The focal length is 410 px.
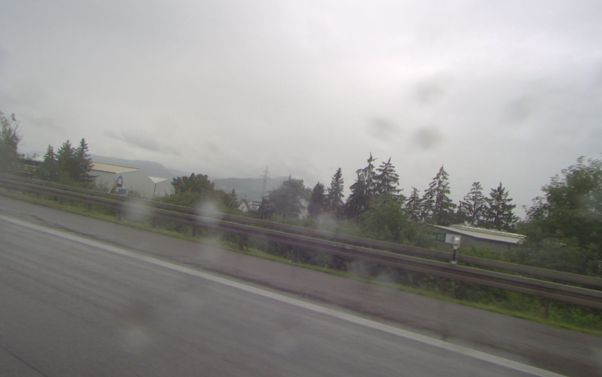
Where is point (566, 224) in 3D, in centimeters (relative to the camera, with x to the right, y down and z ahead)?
(904, 118, 1367)

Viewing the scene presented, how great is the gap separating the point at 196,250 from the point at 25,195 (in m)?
13.3

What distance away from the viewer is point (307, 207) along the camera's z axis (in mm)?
75467

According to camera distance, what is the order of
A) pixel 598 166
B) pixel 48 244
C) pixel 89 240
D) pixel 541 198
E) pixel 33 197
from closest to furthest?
1. pixel 48 244
2. pixel 89 240
3. pixel 598 166
4. pixel 541 198
5. pixel 33 197

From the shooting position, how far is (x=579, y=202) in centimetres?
1372

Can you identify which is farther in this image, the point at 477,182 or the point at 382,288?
the point at 477,182

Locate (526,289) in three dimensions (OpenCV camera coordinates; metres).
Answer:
(4.44, 1.91, 7.87)

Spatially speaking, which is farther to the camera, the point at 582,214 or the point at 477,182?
the point at 477,182

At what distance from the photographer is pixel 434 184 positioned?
73335 mm

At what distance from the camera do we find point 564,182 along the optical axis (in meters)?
14.1

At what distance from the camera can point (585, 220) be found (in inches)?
519

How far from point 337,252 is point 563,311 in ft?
28.2

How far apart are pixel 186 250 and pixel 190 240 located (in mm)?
2354

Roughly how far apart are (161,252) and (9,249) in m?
2.79

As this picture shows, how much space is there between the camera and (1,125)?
1014 inches

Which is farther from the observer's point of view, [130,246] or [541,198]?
[541,198]

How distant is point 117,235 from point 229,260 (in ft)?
12.2

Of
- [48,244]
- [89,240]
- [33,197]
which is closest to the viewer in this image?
[48,244]

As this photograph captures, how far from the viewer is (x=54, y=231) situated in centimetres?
1028

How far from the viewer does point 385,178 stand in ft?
216

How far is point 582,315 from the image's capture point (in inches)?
425

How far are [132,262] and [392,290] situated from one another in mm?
5224

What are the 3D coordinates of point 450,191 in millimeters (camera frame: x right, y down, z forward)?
(26200, 583, 70804)
